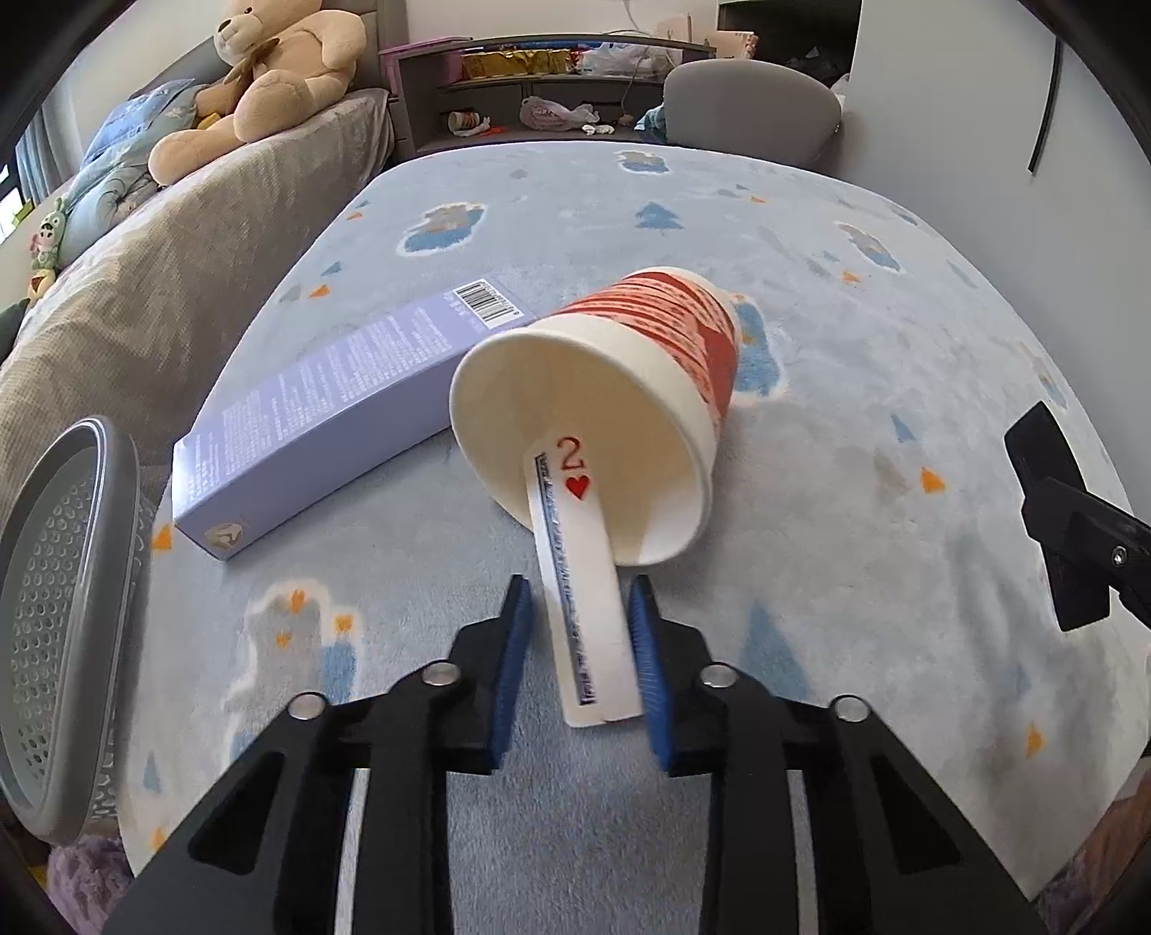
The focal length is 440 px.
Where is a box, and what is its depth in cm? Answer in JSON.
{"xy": [253, 462], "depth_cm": 11.4}
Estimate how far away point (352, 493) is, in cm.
14.5
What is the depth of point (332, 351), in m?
0.140
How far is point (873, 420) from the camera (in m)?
0.168
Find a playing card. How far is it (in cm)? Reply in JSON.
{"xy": [581, 585], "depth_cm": 11.2}
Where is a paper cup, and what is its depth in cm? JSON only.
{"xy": [633, 368], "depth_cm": 8.0}
